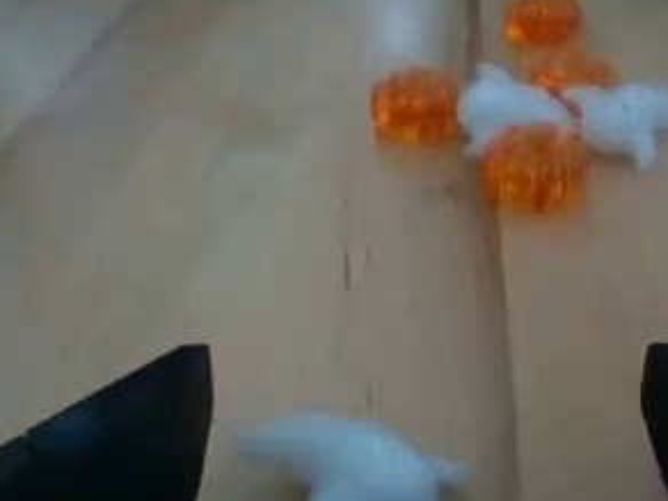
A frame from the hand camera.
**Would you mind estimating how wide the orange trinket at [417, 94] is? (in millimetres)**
Probably around 22 mm.

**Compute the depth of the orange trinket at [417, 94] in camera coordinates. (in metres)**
The orange trinket at [417, 94] sits about 0.194 m away.

